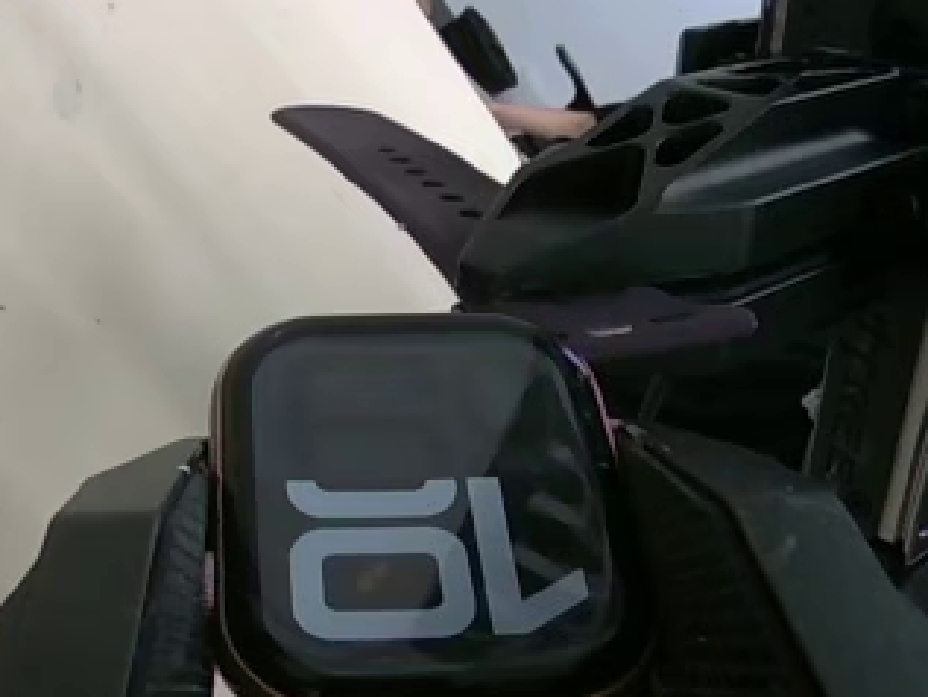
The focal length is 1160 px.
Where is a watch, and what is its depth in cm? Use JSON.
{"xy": [434, 610], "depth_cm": 8.4}
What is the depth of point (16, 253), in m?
0.25
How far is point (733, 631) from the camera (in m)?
0.07
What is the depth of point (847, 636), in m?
0.06
